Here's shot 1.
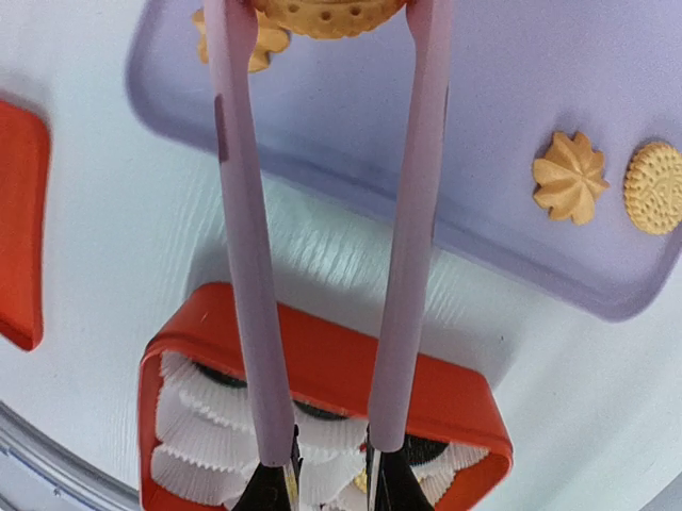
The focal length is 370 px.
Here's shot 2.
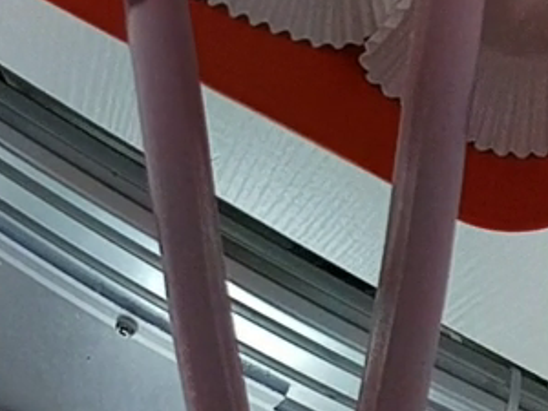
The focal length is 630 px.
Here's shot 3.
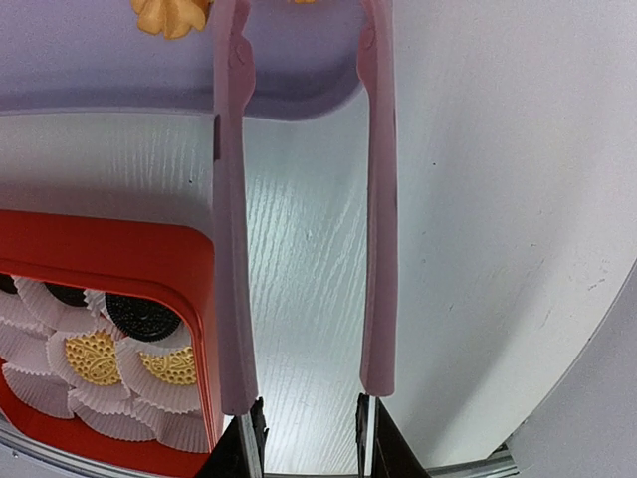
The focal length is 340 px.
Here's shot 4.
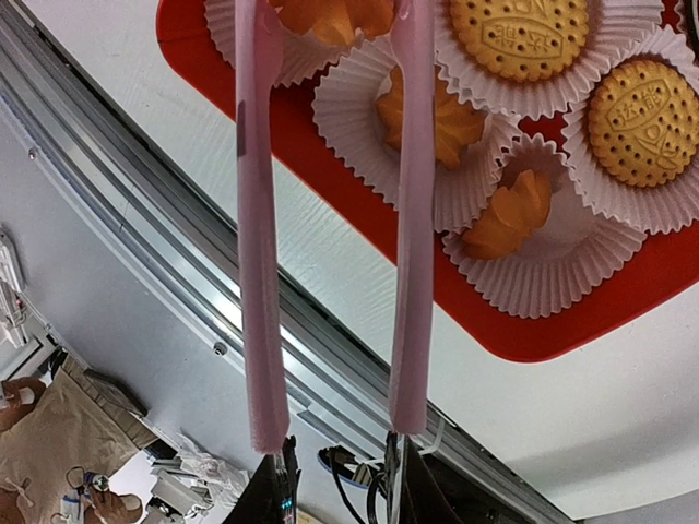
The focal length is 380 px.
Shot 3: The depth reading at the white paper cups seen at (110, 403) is 8 in.
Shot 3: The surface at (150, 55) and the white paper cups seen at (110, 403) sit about 9 in from each other.
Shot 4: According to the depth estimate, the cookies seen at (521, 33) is 4 in from the camera.
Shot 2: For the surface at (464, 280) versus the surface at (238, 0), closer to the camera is the surface at (238, 0).
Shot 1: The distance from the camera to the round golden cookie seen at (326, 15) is 3 in.
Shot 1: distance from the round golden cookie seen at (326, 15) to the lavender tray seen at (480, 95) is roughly 3 in
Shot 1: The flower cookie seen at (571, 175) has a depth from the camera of 5 in.
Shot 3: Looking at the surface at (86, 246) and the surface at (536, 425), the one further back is the surface at (536, 425).
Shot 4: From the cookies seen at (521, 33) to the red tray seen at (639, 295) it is 4 in.
